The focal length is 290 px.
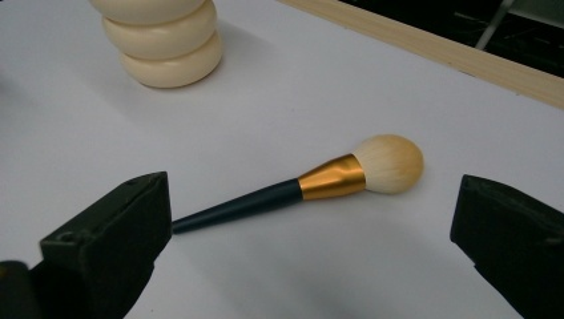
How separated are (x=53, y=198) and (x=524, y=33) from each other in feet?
6.598

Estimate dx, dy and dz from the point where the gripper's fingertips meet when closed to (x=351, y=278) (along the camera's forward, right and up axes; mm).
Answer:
(71, 36, -69)

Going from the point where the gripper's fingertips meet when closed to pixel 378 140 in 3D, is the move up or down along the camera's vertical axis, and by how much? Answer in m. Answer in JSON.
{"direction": "up", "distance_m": 0.021}

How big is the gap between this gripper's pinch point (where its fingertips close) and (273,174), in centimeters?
11.9

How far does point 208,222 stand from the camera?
0.200m

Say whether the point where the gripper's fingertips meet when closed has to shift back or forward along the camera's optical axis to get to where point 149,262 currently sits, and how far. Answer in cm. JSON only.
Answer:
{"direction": "back", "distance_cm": 3.6}

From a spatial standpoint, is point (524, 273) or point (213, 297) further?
point (213, 297)

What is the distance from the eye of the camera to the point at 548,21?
123.0 centimetres

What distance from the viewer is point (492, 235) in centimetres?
7.4

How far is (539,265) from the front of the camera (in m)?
0.063

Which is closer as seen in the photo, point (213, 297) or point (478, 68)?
point (213, 297)

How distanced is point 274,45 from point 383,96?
0.139 m

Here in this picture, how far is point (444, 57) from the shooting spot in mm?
361

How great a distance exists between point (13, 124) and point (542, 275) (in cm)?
36.9

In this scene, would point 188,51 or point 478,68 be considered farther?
point 478,68

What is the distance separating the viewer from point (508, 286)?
0.071m

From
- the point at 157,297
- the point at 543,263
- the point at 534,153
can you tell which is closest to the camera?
the point at 543,263

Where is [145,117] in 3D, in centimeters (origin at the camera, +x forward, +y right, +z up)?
(26.9, -12.7, 3.9)

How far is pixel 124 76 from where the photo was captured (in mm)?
305

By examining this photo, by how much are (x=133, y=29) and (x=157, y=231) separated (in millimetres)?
222

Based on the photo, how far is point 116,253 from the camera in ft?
0.209

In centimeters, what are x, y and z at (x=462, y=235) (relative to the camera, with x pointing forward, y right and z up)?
(8.4, 5.3, -2.3)

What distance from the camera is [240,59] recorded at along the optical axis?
0.321m

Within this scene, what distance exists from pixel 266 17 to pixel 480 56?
0.276 m

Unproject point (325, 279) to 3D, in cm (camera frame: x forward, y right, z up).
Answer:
(18.3, 2.8, -7.6)

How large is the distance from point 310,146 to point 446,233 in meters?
0.119

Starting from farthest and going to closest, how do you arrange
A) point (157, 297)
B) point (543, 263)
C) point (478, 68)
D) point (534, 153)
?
1. point (478, 68)
2. point (534, 153)
3. point (157, 297)
4. point (543, 263)
